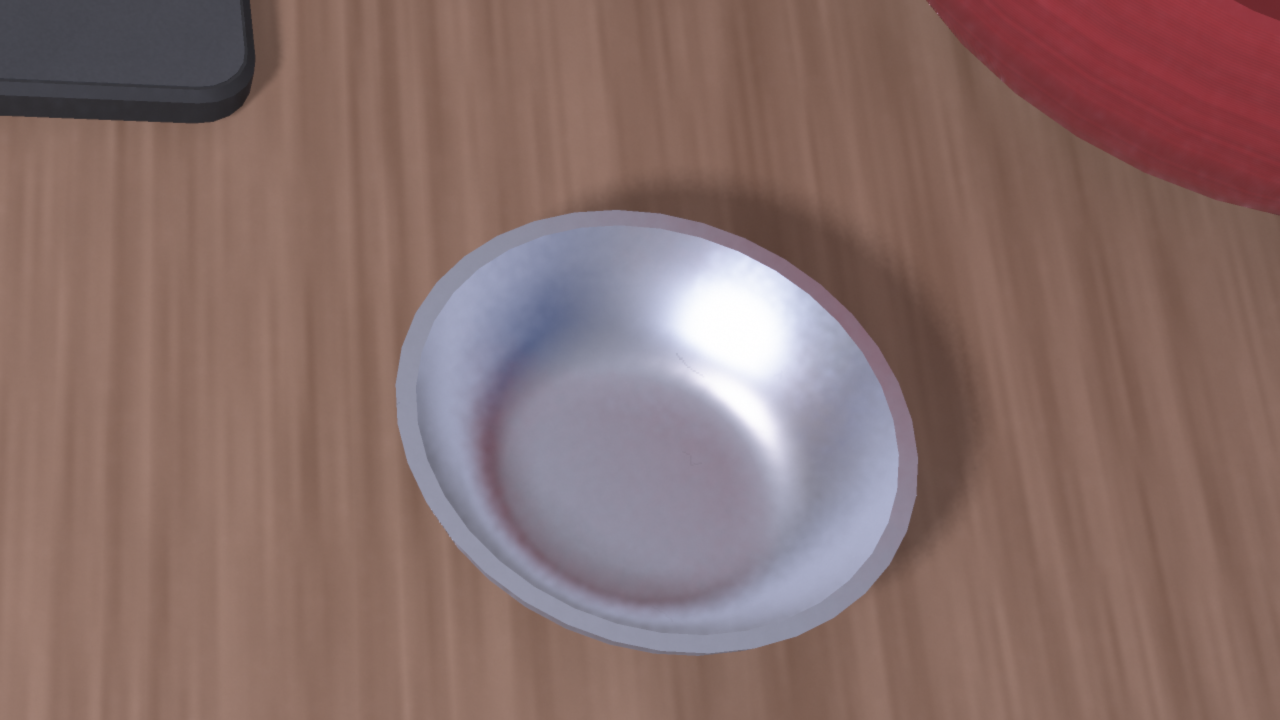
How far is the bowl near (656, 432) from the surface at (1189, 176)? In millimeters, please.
95 mm
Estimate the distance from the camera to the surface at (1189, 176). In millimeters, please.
525 mm
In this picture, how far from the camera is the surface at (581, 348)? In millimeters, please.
514 mm
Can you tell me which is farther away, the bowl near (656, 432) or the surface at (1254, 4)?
the surface at (1254, 4)
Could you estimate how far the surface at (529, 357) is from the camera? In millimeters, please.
509 mm
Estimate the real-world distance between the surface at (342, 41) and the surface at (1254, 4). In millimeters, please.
168 mm
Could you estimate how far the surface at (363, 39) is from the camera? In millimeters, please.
548 mm
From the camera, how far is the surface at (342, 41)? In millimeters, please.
547 mm
